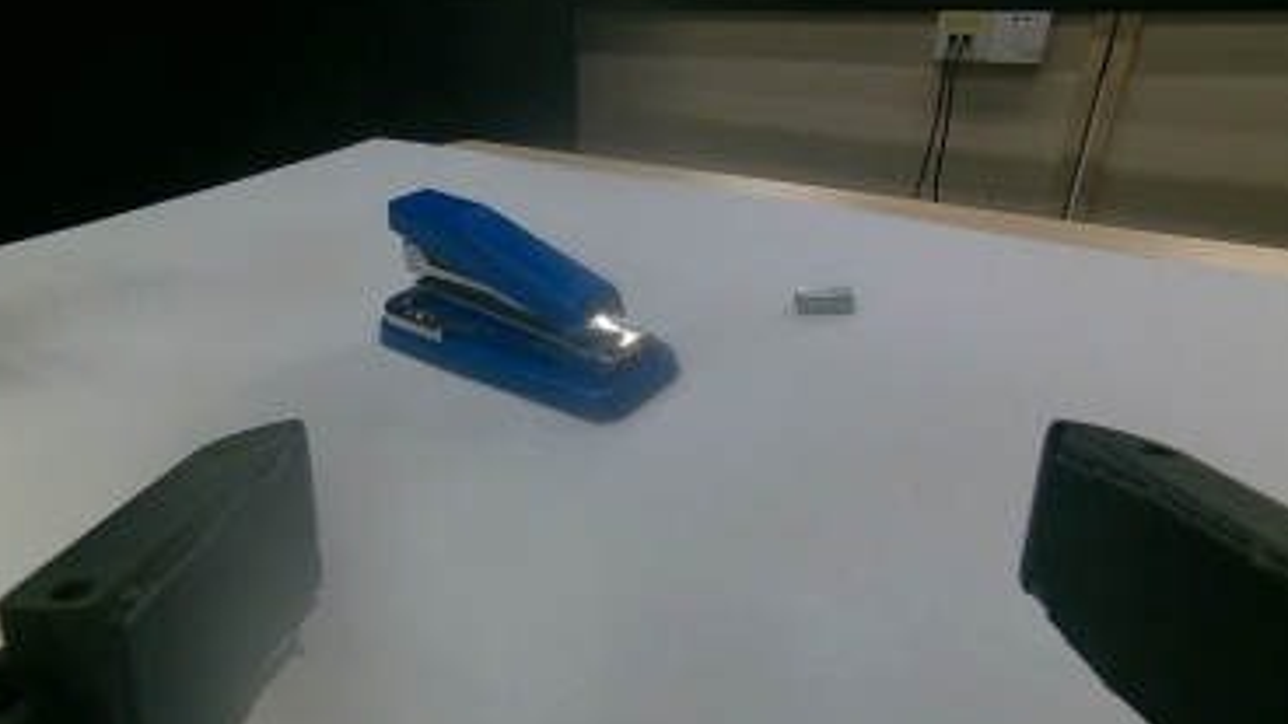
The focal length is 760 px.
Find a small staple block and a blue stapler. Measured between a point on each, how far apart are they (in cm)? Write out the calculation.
Small staple block: at (817, 299), depth: about 33.3 cm
Blue stapler: at (509, 313), depth: about 30.1 cm
Offset in the image plane: about 13.1 cm
Depth offset = 33.3 - 30.1 = 3.2 cm
Straight-line distance = sqrt(offset in the image plane^2 + depth offset^2) = sqrt(13.1^2 + 3.2^2) = 13.5 cm
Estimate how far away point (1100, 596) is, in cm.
7.4
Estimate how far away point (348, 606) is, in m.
0.204
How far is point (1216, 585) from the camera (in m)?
0.062
